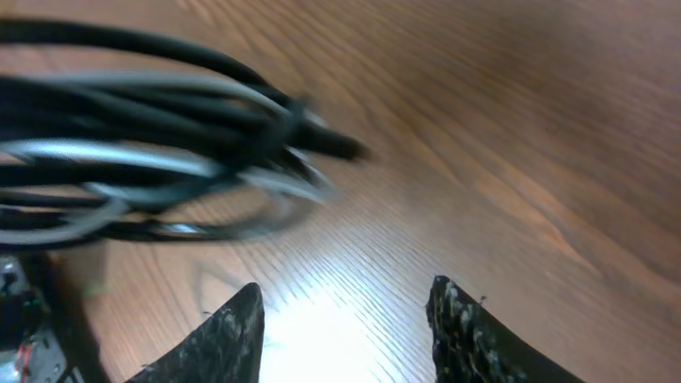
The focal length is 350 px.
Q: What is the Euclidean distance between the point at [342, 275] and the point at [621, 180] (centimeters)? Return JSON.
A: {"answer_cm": 21.2}
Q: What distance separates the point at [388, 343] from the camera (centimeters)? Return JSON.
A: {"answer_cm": 26.7}
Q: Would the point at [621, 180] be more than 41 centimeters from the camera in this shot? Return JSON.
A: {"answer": false}
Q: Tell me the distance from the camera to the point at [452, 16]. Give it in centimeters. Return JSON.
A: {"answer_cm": 29.7}
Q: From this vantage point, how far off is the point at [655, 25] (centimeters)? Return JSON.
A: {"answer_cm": 23.7}
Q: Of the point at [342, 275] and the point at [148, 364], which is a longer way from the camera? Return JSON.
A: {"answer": "point at [148, 364]"}
